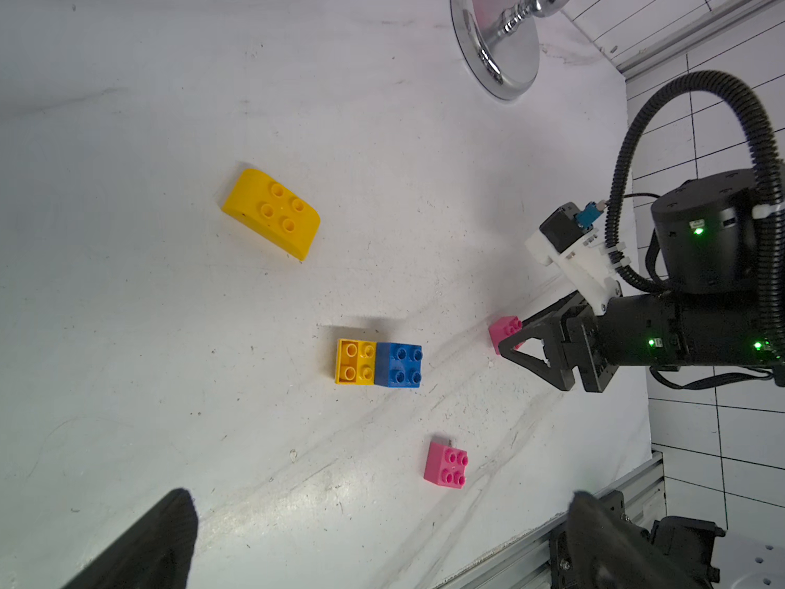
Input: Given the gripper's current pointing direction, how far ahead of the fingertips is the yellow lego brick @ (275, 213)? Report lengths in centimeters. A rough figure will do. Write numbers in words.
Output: Eighteen centimetres
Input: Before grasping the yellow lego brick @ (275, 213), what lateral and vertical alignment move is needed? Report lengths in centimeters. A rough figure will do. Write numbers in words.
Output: Seven centimetres to the left, then four centimetres up
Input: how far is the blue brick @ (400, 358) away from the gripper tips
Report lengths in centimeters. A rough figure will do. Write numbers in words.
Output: Seventeen centimetres
